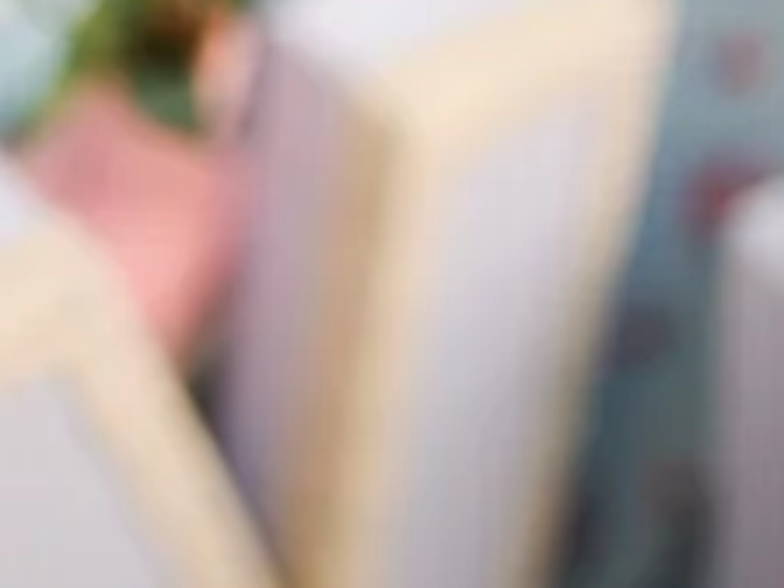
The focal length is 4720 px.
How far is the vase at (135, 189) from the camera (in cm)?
71.7
